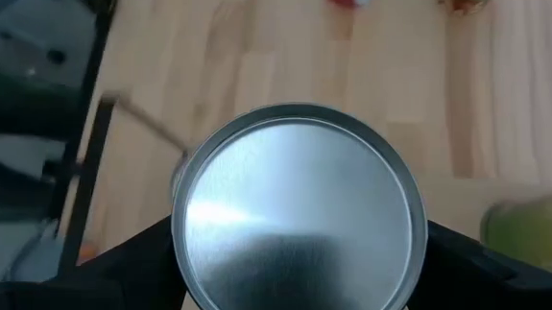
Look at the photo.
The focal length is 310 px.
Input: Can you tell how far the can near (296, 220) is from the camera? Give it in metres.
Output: 0.08 meters.
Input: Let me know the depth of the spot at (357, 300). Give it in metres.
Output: 0.07 meters.
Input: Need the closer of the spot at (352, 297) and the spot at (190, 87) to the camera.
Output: The spot at (352, 297).
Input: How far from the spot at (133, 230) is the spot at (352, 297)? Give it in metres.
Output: 0.35 meters.
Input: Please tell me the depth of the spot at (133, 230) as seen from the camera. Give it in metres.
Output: 0.36 meters.
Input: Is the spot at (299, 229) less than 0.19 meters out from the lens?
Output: Yes.
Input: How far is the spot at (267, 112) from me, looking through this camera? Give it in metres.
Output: 0.09 meters.
